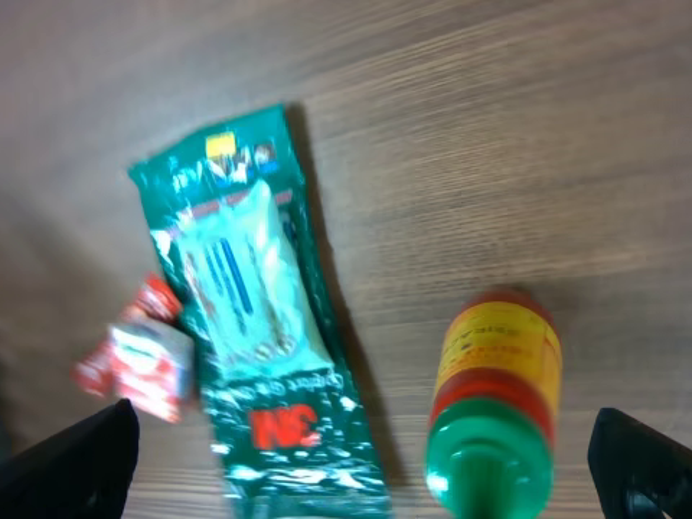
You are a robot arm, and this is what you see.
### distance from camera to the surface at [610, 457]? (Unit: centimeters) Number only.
8.6

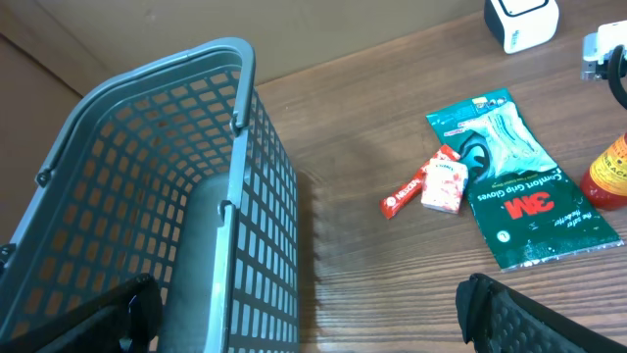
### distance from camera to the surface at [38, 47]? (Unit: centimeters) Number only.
58.9

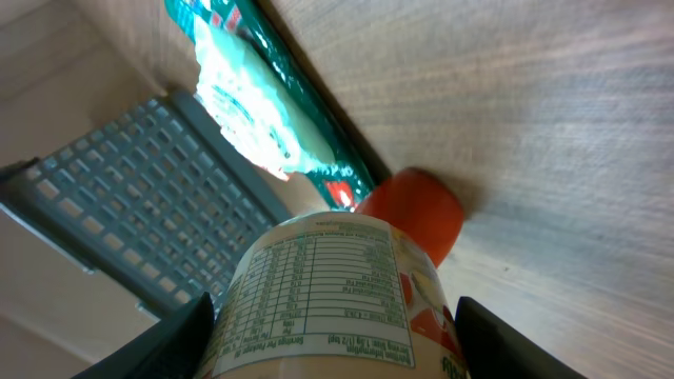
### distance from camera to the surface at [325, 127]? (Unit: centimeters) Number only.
23.2

